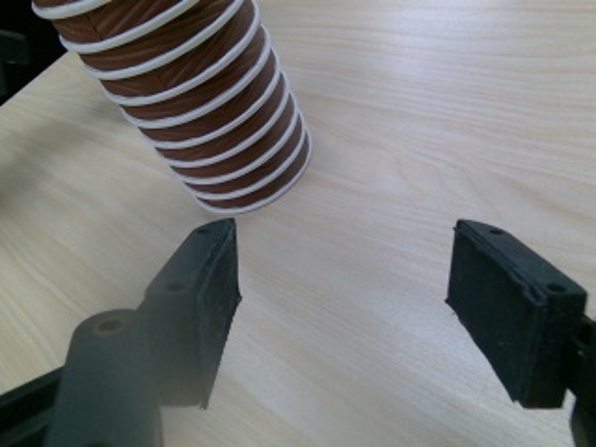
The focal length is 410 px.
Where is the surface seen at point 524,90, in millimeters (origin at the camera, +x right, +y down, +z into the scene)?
(131, -77, 230)

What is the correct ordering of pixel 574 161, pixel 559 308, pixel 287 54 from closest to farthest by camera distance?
pixel 559 308, pixel 574 161, pixel 287 54

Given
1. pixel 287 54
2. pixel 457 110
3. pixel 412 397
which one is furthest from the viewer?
pixel 287 54

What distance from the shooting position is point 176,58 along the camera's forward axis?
173 millimetres

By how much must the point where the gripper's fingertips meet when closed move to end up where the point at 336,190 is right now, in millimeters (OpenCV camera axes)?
(10, -25, 122)

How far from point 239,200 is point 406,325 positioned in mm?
120

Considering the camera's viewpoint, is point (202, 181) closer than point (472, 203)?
No

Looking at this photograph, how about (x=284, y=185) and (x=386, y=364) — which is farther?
(x=284, y=185)

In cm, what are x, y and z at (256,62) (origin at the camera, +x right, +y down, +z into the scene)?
(-2.0, -7.8, 19.6)

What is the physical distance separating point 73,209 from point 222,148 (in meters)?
0.168

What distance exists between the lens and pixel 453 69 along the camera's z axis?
260 mm

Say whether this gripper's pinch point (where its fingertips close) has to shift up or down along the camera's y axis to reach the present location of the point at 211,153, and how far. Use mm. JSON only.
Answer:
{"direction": "up", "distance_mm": 43}

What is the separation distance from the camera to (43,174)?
35.7 centimetres

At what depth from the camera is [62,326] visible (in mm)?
245

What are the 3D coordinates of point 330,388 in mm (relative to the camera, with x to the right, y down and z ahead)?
(14, 70, 172)

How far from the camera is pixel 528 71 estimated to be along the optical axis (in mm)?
237

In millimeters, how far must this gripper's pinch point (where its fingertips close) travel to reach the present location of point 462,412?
90

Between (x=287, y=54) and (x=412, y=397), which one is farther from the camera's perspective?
(x=287, y=54)

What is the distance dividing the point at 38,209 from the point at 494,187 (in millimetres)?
332

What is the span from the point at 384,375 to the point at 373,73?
0.679 ft

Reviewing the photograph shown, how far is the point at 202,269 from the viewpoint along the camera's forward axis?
80 mm

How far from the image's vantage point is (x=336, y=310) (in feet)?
0.627

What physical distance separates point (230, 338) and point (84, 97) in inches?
13.47

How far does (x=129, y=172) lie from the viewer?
314mm

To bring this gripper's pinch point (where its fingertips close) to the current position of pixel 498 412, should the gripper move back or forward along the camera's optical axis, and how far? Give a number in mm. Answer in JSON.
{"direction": "forward", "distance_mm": 34}

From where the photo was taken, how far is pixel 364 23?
1.071 ft

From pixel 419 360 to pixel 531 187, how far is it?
0.101 meters
